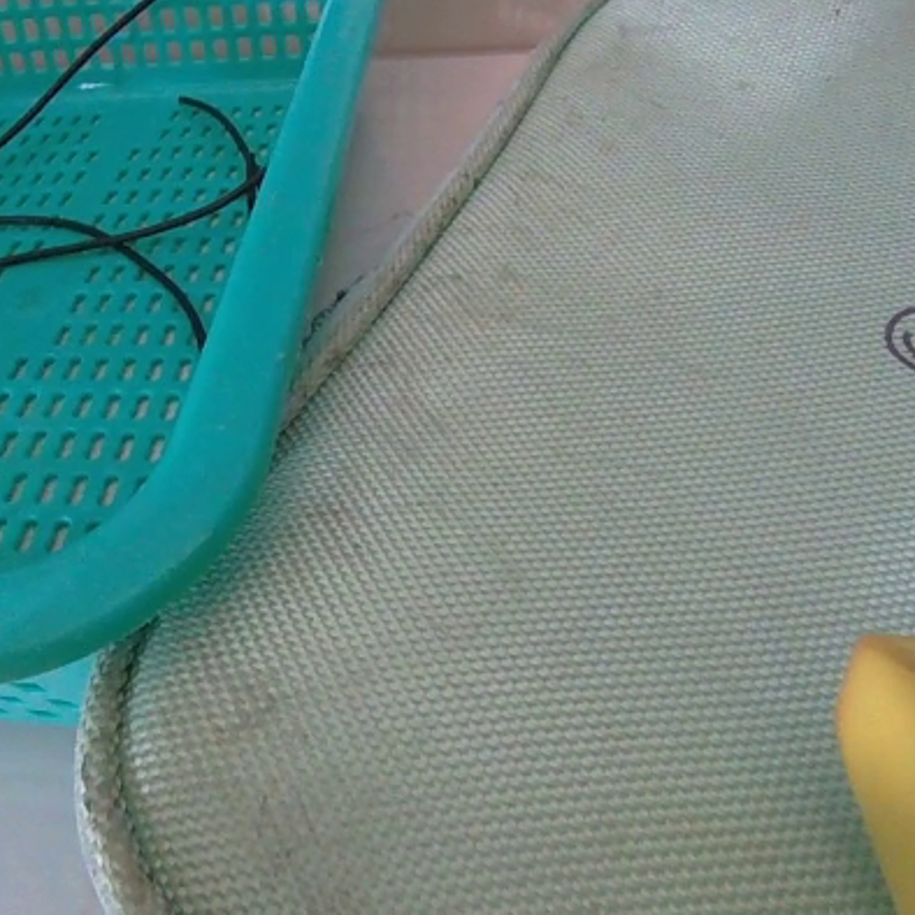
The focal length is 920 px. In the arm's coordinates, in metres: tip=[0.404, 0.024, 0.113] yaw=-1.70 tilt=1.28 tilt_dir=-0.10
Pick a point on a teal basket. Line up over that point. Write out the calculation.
Teal basket: at (15, 460)
Going straight down, the gripper lands at: (399, 742)
Offset right in the image ~ -0.114 m
Offset up in the image ~ 0.120 m
Image right, in the arm's axes = (cos(yaw), sin(yaw)) = (cos(-1.70), sin(-1.70)) = (-0.129, -0.992)
Image up, in the arm's axes = (-sin(yaw), cos(yaw)) = (0.992, -0.129)
Move = offset right * image right + offset up * image up = -0.114 * (-0.129, -0.992) + 0.120 * (0.992, -0.129) = (0.134, 0.098) m
Target = tip + move = (0.404, 0.024) + (0.134, 0.098) = (0.538, 0.122) m
Distance to move = sqrt(0.134**2 + 0.098**2) = 0.166 m
Lined up already (within 0.02 m)? 0.166 >= 0.02, so no
